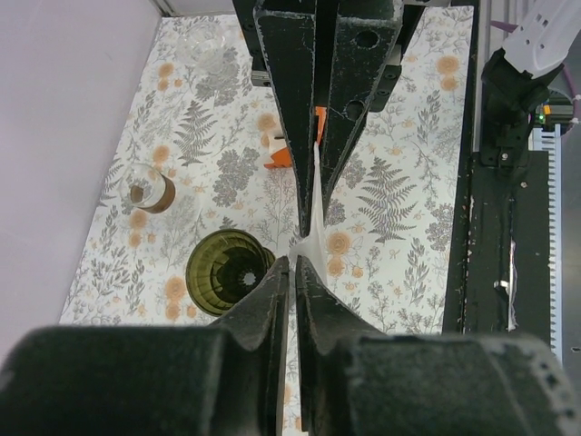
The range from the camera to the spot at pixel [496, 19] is 65 centimetres.
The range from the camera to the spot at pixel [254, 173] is 69 centimetres.
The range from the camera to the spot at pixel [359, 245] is 60 centimetres.
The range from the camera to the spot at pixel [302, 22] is 12 centimetres.
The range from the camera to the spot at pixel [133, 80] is 83 centimetres.
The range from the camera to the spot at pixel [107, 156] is 78 centimetres.
